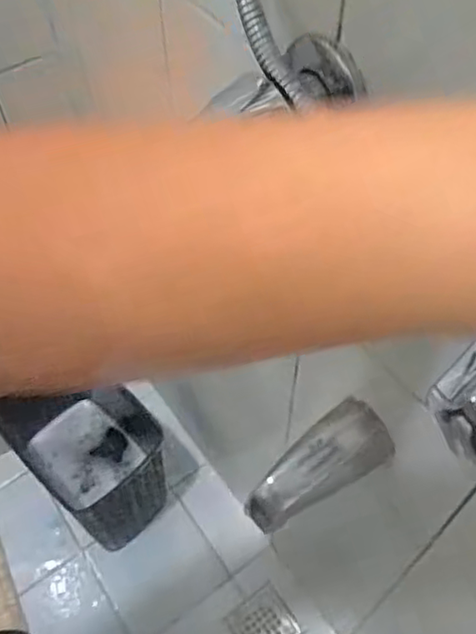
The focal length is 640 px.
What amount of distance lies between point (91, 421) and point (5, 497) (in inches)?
8.80

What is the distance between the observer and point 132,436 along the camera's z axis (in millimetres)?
1269

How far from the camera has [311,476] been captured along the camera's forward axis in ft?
1.899

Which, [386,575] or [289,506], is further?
[386,575]

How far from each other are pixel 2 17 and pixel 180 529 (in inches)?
37.42

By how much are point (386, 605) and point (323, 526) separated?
172mm

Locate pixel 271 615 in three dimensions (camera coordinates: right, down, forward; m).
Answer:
(0.058, 0.527, 1.176)

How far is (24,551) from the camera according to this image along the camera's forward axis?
122.7 centimetres

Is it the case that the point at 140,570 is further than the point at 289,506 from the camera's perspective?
Yes

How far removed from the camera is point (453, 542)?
1.160 meters

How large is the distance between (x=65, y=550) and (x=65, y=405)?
10.65 inches

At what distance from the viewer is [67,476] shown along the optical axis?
121.4cm

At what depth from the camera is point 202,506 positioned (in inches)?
51.19

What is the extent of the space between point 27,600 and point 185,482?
0.352m

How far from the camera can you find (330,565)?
49.11 inches

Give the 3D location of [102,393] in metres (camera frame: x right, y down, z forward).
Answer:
(-0.272, 0.153, 1.290)

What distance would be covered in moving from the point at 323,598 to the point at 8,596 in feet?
1.888

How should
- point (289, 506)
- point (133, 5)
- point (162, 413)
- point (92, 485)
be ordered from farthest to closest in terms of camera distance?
point (162, 413) > point (92, 485) > point (133, 5) > point (289, 506)

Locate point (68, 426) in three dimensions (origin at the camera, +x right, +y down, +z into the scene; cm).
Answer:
(-33.5, 21.5, 127.2)

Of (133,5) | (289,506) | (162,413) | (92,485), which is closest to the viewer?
(289,506)

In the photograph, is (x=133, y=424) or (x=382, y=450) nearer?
(x=382, y=450)

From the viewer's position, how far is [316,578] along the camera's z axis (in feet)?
4.099

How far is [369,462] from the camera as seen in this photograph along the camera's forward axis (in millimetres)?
577
